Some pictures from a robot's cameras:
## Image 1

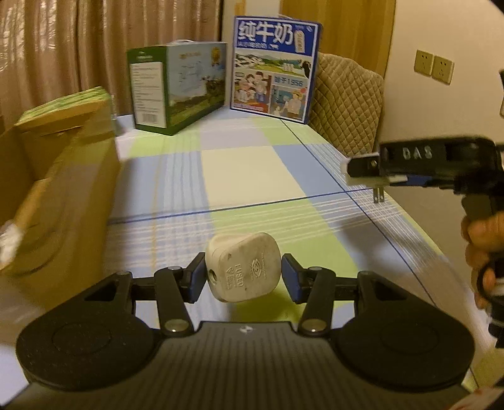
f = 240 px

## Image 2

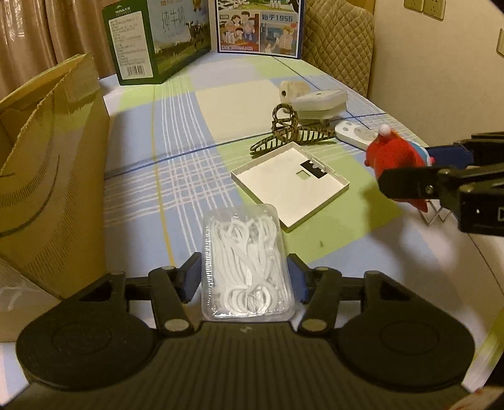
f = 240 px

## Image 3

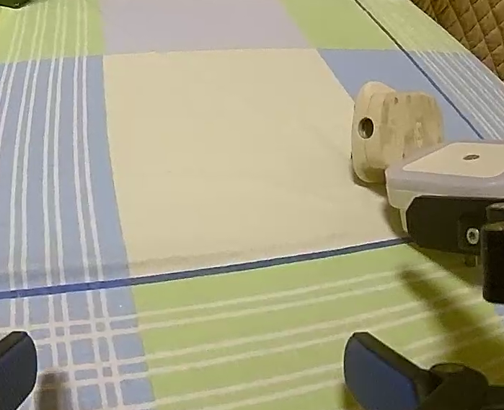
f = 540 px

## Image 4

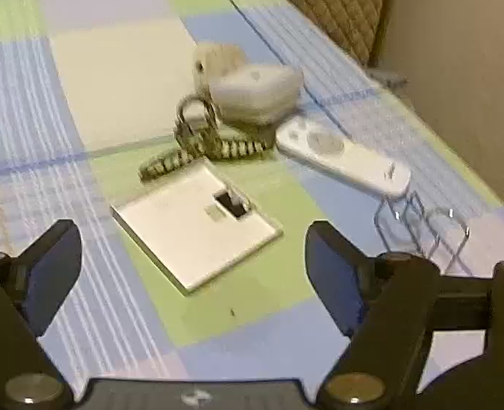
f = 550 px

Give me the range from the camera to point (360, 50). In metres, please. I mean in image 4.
1.068 meters.
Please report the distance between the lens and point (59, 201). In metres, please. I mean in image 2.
0.120 meters.
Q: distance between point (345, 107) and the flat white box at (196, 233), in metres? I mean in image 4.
0.215 meters.
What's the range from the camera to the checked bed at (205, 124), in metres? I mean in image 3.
0.278 meters.
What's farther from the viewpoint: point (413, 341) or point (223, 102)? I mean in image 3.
Point (223, 102).
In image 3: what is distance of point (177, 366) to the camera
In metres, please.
0.175 meters.
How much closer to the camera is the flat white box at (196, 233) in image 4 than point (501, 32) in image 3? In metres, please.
0.305 meters.
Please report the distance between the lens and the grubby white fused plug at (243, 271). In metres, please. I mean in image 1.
0.134 meters.
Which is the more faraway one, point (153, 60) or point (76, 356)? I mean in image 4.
Point (153, 60).
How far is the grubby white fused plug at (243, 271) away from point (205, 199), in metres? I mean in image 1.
0.209 meters.
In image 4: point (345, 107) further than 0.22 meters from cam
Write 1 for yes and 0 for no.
1
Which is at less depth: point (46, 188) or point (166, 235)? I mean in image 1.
Point (46, 188).
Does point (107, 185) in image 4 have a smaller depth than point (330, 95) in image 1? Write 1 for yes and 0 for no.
1
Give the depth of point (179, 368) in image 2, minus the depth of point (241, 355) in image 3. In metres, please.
-0.141 meters.
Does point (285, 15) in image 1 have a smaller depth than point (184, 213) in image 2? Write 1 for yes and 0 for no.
0
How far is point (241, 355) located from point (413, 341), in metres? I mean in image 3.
0.068 meters.
